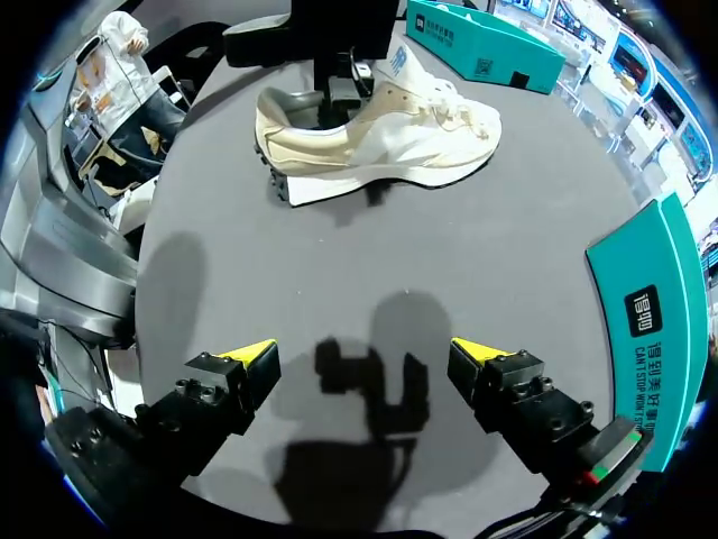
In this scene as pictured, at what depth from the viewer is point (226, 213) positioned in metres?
0.250

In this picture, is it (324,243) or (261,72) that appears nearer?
(324,243)

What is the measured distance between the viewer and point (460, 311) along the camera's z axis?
0.203 metres

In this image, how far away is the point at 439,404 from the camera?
173mm

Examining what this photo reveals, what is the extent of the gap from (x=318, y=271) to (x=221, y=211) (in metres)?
0.152

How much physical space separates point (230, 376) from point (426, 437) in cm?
18.5

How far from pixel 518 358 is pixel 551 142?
442 millimetres

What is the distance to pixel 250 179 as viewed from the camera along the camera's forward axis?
26.8 centimetres

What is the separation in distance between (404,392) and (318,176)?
0.219 metres

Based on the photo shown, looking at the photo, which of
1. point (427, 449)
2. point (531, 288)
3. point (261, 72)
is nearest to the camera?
point (427, 449)

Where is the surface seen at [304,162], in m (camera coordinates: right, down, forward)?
(-0.055, -0.089, 0.203)

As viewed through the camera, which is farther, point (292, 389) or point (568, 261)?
point (568, 261)

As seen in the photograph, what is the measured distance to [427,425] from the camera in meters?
0.166

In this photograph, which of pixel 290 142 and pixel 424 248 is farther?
pixel 424 248

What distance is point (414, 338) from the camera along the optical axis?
0.196 meters

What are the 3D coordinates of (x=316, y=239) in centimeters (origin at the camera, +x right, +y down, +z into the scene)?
(-4.7, -1.9, 23.3)

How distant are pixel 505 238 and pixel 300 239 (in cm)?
22.0

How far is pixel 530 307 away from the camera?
0.199 m

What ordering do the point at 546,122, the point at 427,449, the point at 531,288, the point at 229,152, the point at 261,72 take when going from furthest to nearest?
the point at 261,72 > the point at 546,122 > the point at 229,152 > the point at 531,288 > the point at 427,449

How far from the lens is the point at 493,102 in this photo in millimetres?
328

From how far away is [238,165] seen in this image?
279 mm

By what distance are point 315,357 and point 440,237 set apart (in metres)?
0.165

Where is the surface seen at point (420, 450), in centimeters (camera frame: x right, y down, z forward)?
(5.0, 17.1, 15.6)
